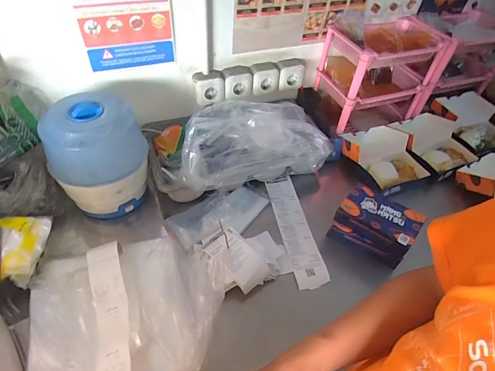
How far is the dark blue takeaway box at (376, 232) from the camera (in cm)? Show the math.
Opposite edges: (339, 206), (412, 243)
Real span ≈ 20.3 cm
Apparent span = √((412 − 339)² + (243 − 206)²) = 82 px
Focal length ≈ 330 px
Depth = focal length × real span ÷ apparent span = 330 × 20.3 ÷ 82 = 81.7 cm
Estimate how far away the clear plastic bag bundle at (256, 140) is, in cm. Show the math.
Opposite edges: (181, 173), (331, 142)
Real span ≈ 40.8 cm
Apparent span = √((331 − 181)² + (173 − 142)²) = 153 px
Depth = focal length × real span ÷ apparent span = 330 × 40.8 ÷ 153 = 88.0 cm
